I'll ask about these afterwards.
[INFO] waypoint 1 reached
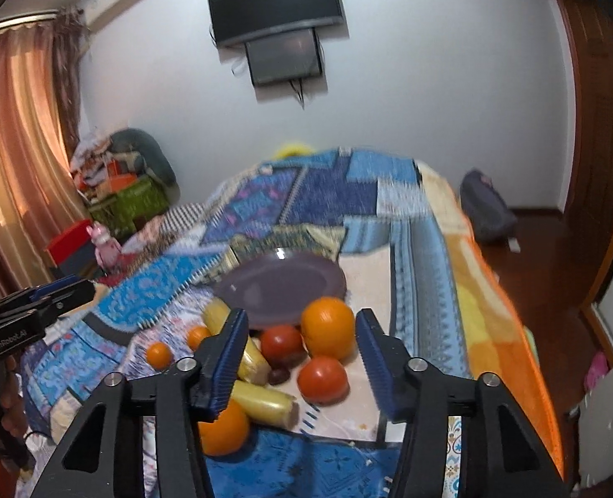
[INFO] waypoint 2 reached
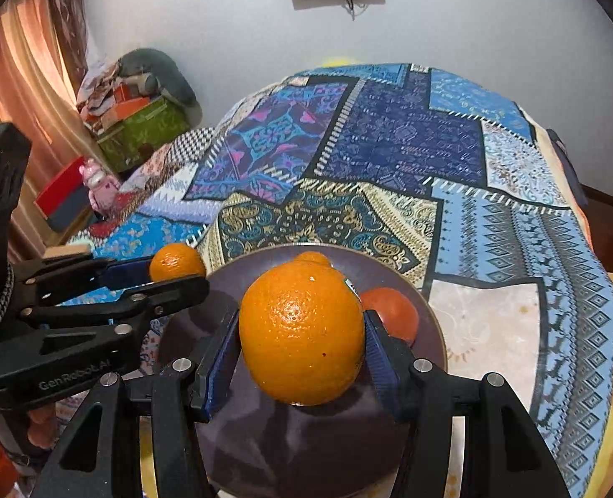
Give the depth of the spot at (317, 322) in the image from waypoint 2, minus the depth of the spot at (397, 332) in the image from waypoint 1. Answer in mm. -180 mm
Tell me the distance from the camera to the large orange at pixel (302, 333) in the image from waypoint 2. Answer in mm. 86 mm
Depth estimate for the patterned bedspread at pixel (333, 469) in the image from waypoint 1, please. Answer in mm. 150 mm
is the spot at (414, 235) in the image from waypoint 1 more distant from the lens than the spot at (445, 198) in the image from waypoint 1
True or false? false
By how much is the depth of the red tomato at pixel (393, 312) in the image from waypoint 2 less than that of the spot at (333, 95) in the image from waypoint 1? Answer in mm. 1131 mm
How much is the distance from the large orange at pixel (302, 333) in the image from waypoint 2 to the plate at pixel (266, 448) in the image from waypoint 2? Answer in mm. 93 mm
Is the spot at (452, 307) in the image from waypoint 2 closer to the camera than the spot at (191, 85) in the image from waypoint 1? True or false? true
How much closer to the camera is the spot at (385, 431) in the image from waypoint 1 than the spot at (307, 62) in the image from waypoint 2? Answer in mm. 846 mm
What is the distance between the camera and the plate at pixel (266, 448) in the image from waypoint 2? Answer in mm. 115 mm
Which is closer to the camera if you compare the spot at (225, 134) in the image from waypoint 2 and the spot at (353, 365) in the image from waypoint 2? the spot at (353, 365) in the image from waypoint 2
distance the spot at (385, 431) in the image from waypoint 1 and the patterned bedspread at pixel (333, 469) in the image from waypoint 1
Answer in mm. 55 mm
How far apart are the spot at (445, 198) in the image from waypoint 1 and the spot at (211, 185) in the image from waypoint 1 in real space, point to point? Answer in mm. 1483 mm
